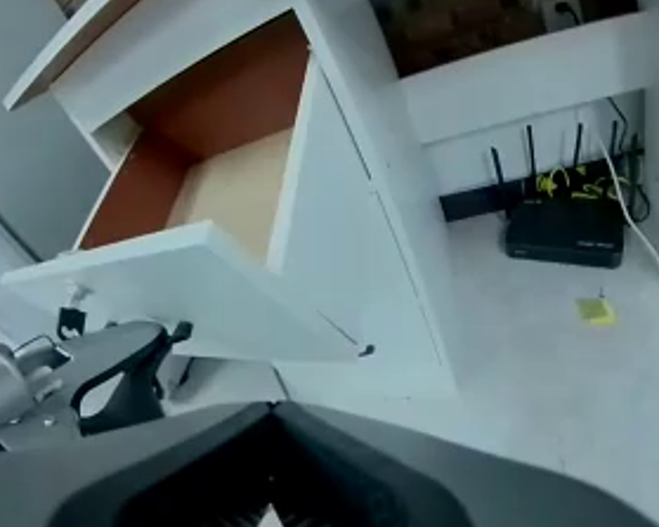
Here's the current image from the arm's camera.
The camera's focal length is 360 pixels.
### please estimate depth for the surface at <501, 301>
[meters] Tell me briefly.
Close to 0.713m.

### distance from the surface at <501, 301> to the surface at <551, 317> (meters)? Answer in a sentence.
I'd say 0.103m.

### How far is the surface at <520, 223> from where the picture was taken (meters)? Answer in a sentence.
It's 0.785m away.

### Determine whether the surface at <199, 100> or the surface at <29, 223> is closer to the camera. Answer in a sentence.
That would be the surface at <199, 100>.

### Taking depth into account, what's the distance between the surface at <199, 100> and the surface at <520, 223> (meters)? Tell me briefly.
~0.725m

